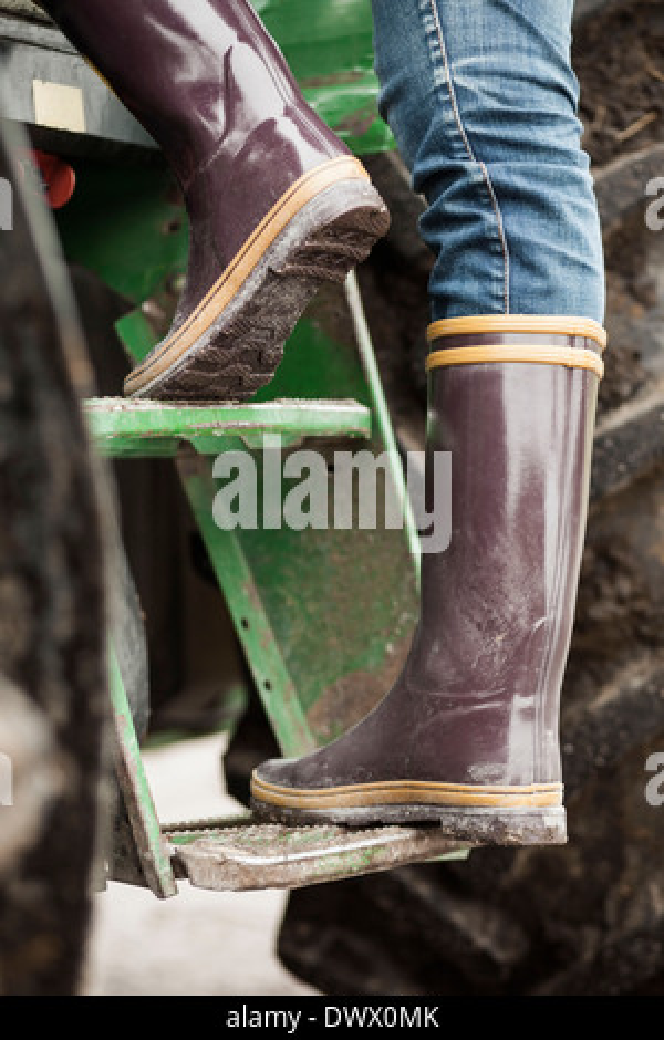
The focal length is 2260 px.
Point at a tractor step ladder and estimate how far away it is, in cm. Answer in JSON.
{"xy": [240, 833], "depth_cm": 201.3}
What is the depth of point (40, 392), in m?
1.15
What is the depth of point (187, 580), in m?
2.56
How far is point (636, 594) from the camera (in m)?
2.25
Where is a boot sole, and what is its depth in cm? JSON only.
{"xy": [432, 808], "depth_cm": 197.0}
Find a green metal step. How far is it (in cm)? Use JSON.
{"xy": [295, 853], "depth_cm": 190.7}
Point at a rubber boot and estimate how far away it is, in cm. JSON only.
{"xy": [479, 605], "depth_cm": 197.4}
